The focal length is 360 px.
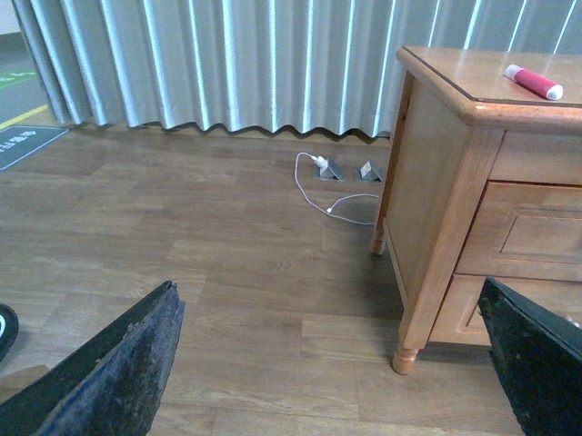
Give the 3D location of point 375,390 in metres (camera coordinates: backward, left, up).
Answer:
(-0.661, -0.154, -0.306)

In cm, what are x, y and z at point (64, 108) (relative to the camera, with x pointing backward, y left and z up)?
(-164.7, 104.0, 52.6)

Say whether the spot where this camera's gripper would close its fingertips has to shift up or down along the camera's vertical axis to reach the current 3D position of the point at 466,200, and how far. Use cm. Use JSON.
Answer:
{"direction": "up", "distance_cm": 4.7}

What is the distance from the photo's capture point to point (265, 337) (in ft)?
2.49

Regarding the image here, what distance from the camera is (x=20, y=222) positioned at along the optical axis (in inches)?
41.88

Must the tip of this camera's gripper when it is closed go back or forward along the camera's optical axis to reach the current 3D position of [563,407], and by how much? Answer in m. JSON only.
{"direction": "back", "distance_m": 0.030}

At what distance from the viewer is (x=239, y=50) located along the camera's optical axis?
4.878 ft

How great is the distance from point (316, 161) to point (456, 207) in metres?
0.98

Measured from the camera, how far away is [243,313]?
0.81m

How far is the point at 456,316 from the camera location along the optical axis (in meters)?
0.57

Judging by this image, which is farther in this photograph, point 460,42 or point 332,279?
point 460,42

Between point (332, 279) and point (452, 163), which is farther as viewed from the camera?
point (332, 279)

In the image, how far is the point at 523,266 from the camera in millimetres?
505

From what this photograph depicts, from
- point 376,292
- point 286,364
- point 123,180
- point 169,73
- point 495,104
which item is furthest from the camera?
point 169,73

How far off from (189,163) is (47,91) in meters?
0.77

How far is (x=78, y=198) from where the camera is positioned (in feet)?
3.87

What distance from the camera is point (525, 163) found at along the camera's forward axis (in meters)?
0.42

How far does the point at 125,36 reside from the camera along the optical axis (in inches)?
57.84

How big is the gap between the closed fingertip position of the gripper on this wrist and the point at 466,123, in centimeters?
36.3

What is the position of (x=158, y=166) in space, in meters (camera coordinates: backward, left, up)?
(-1.395, 0.510, 0.218)

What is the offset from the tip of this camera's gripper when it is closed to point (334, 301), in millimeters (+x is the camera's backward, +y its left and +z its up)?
(-750, -91, -165)

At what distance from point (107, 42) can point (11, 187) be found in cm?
69.9

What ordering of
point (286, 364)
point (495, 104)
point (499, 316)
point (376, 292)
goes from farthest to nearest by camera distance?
point (376, 292) → point (286, 364) → point (495, 104) → point (499, 316)

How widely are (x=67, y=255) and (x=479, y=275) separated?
0.96 metres

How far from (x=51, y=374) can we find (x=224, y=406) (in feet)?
2.10

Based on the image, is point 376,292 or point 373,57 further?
point 373,57

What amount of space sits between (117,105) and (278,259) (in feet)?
3.96
